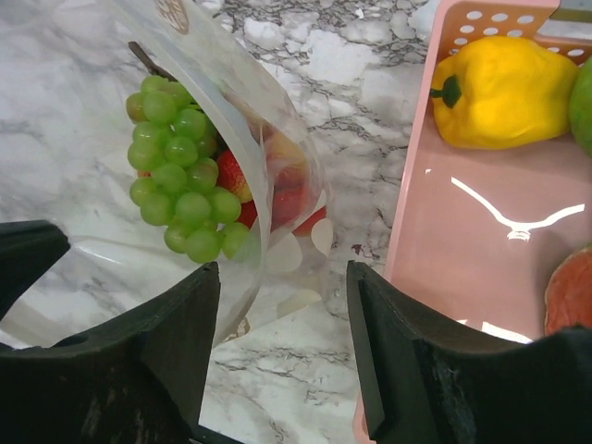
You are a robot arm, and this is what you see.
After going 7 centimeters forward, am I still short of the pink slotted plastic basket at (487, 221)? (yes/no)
Yes.
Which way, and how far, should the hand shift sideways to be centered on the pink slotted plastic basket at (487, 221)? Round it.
6 inches to the right.
